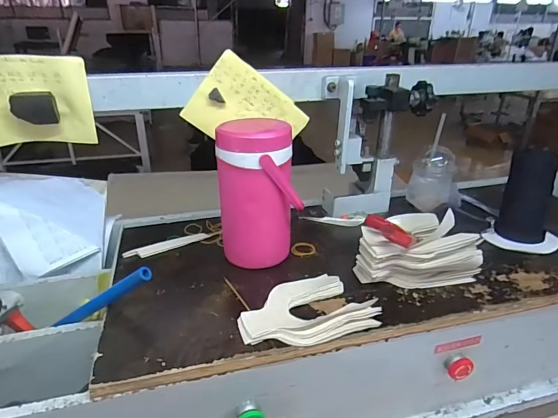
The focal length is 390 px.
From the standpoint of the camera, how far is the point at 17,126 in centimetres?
68.5

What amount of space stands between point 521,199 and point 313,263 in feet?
1.373

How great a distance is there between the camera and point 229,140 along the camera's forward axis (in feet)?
1.922

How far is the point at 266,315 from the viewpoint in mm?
531

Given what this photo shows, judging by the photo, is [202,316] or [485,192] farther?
[485,192]

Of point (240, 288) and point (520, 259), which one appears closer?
point (240, 288)

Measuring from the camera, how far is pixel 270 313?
537 millimetres

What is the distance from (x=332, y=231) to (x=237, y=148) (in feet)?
1.006

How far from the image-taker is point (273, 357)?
0.494 metres

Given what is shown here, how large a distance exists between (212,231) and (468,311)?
476 millimetres

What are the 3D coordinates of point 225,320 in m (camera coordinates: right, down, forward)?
(-0.075, 0.156, 0.547)

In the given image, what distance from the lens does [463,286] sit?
24.37 inches

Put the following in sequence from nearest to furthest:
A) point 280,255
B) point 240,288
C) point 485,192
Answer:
point 240,288 < point 280,255 < point 485,192

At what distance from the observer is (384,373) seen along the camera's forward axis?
2.125ft

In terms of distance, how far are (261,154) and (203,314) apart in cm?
24.6

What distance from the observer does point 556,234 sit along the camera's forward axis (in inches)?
29.74

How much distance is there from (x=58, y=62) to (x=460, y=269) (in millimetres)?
744

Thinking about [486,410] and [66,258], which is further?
[66,258]

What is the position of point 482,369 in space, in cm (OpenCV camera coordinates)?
(34.3, 27.2, 65.7)

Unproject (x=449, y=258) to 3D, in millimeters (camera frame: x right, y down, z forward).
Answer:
(272, 78, 622)

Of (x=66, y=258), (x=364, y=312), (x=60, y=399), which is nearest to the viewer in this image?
(x=60, y=399)

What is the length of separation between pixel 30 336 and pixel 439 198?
79.6cm

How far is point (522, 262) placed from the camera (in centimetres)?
68.2
